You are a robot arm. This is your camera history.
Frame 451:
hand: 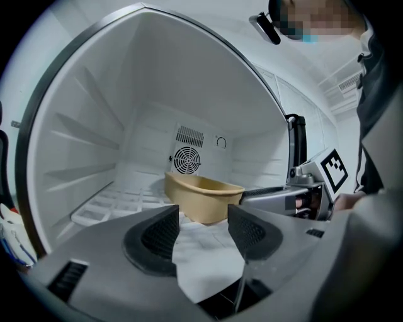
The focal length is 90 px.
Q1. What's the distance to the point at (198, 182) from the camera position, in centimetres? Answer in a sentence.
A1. Its depth is about 19.1 centimeters.

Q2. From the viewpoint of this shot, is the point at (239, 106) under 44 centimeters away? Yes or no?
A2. yes

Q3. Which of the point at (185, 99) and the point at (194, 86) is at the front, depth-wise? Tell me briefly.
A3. The point at (194, 86), by the look of it.

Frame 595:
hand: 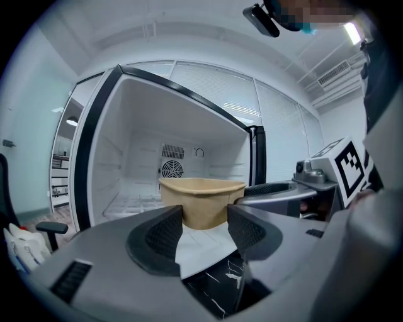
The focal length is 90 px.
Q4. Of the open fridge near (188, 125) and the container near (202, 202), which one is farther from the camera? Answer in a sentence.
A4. The more distant is the open fridge.

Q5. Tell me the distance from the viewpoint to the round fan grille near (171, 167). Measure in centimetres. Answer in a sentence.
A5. The round fan grille near (171, 167) sits about 34.6 centimeters away.

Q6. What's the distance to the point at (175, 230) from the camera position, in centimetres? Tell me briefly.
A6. Roughly 7.5 centimeters.

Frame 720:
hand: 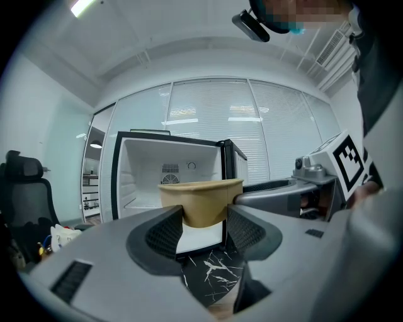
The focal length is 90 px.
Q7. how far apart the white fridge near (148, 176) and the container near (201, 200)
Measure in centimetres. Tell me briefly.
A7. About 45.5 centimeters apart.

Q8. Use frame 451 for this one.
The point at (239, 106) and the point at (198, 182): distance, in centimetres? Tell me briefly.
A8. About 19.7 centimeters, straight-line.

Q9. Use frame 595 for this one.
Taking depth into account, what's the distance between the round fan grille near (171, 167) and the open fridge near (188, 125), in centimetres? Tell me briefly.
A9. roughly 17.0 centimeters

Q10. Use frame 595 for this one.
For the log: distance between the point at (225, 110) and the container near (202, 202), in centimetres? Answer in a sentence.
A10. It's about 101.7 centimeters.

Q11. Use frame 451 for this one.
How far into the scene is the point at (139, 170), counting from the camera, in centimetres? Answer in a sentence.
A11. I'd say 21.2 centimeters.

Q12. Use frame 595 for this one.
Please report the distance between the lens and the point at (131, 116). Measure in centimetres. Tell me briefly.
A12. Estimated at 20.4 centimeters.

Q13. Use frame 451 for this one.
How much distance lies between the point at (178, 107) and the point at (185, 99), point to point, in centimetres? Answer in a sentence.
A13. It comes to 4.5 centimeters.

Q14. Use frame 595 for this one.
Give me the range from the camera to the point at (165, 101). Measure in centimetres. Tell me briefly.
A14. Looks like 17.5 centimeters.

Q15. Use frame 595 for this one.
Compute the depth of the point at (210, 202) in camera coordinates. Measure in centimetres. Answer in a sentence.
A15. It's roughly 9.0 centimeters from the lens.

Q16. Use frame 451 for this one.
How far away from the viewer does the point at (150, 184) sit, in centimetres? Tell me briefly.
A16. About 22.6 centimeters.

